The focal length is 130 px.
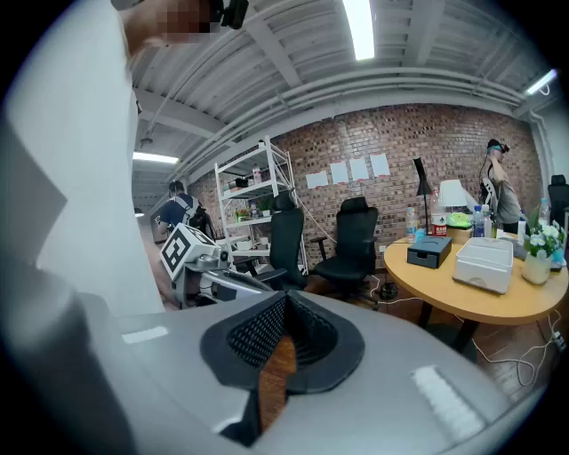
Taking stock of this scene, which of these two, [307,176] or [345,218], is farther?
[307,176]

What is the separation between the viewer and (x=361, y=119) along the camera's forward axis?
1.405 m

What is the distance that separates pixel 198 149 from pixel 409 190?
3.477m

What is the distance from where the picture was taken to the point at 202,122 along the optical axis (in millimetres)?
1598

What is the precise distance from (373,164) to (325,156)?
0.657 meters

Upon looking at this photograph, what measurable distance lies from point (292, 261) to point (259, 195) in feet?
4.968

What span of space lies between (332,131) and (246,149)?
1530 mm

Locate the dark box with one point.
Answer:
(429, 251)

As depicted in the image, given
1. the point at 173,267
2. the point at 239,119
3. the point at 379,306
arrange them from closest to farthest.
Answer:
1. the point at 173,267
2. the point at 379,306
3. the point at 239,119

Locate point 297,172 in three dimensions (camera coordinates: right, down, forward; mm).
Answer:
(174, -810, 1931)

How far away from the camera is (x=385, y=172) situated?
4.693 feet

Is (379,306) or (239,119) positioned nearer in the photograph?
(379,306)

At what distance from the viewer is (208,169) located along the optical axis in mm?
2740

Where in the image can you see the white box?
(482,263)

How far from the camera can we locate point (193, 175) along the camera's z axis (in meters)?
3.022

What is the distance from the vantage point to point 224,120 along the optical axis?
6.417ft

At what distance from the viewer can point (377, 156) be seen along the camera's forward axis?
1432 millimetres

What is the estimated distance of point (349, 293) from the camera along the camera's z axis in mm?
1263

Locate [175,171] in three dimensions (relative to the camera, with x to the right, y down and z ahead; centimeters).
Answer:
(-265.5, -132.3, 257.1)
